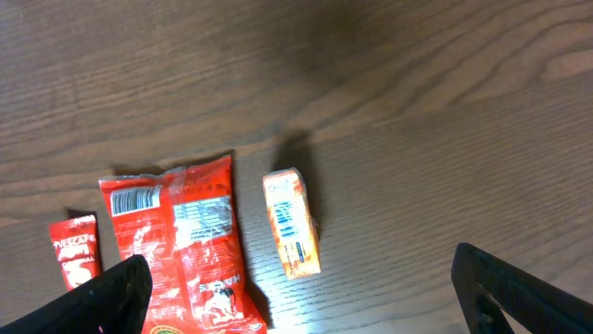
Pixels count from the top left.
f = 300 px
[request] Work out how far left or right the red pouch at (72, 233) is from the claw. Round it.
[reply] left 19 centimeters
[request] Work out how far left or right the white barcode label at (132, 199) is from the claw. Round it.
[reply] left 13 centimeters
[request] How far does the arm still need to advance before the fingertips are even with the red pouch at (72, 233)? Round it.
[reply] roughly 14 centimeters
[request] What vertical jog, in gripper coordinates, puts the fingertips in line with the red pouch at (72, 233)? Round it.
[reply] down 9 centimeters
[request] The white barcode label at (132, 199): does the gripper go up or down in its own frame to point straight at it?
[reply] down
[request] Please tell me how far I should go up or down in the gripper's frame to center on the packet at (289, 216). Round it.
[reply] down 5 centimeters
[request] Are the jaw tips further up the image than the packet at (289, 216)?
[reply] no
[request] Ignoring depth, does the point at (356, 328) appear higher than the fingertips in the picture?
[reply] no
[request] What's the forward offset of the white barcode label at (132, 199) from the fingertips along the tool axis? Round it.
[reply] roughly 13 centimeters
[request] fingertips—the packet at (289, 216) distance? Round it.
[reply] roughly 11 centimeters
